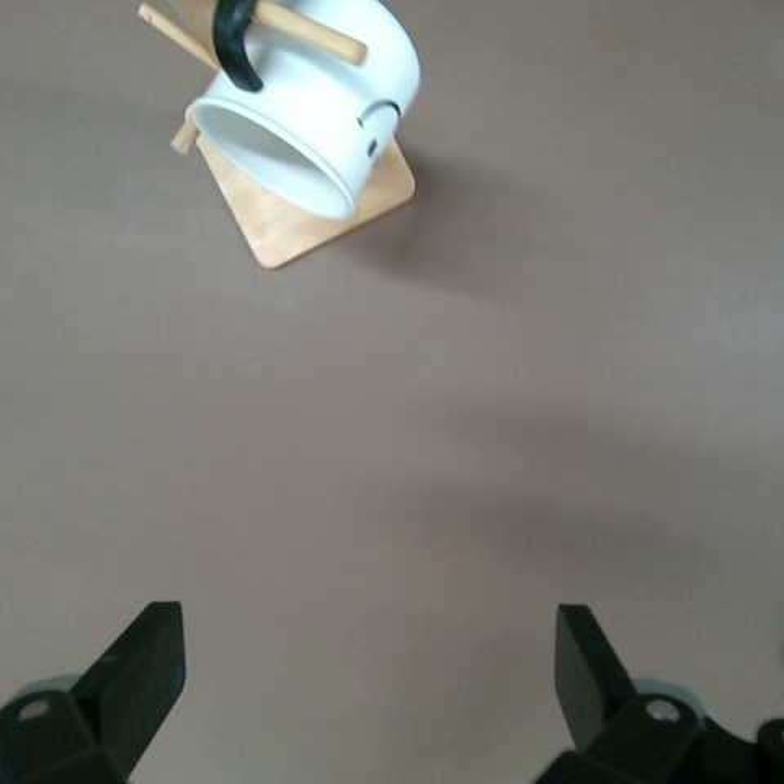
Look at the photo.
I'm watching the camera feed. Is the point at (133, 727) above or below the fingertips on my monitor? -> below
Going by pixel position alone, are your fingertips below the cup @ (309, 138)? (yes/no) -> yes
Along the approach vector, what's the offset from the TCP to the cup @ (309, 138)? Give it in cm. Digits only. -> 14.7
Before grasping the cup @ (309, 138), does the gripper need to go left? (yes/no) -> yes
